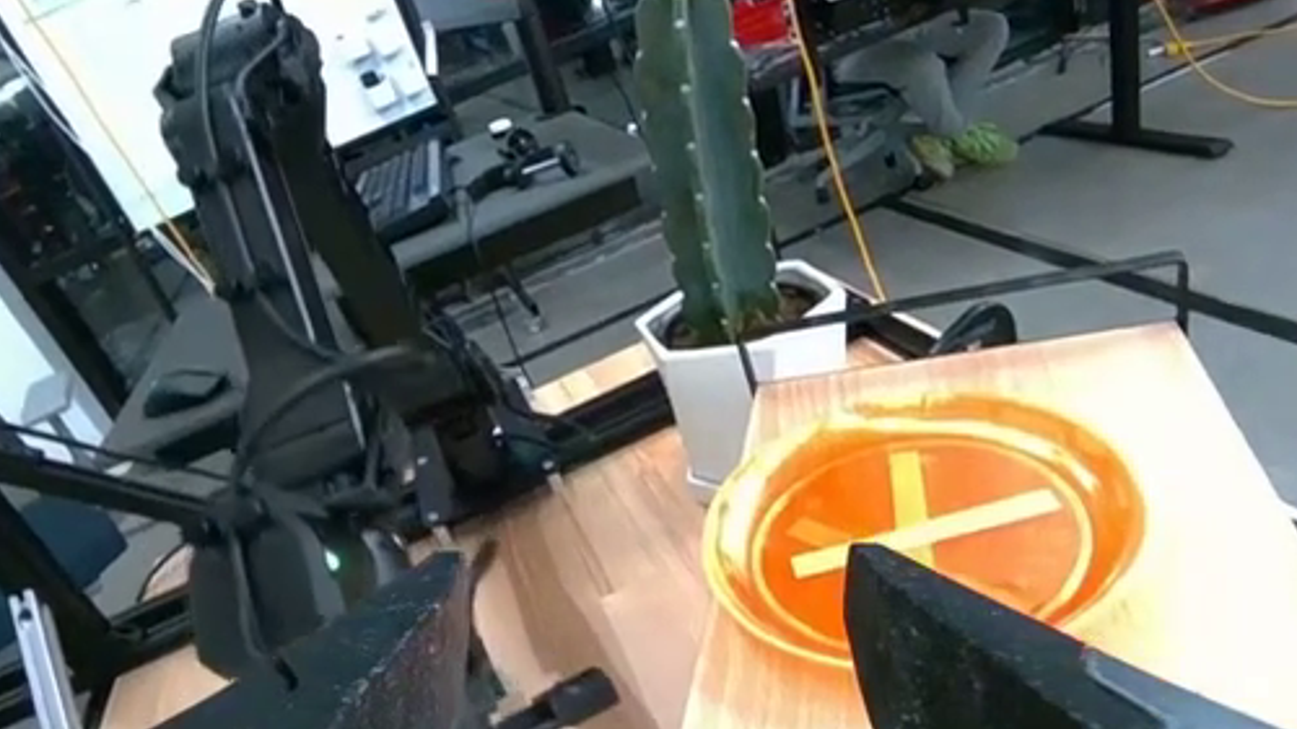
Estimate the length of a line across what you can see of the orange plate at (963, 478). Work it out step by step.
True size ≈ 15.8 cm
Opposite edges: (705, 566), (1133, 484)
Apparent size = sqrt((1133 - 705)^2 + (566 - 484)^2) = 436 px
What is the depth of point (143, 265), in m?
3.378
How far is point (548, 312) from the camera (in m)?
3.300
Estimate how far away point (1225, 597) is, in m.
0.260
